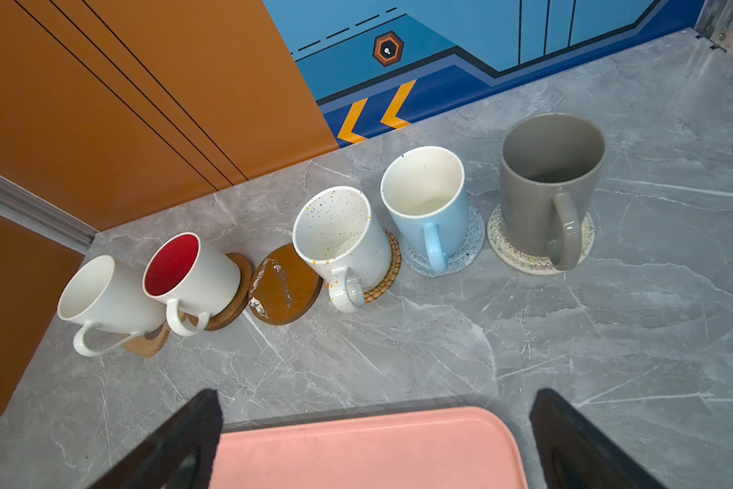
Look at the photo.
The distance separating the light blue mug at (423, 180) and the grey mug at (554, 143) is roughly 5.1 in.
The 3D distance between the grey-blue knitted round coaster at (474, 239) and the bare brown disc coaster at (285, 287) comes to 9.9 in.
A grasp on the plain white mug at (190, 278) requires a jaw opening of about 4.3 in.
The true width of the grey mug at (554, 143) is 2.9 in.
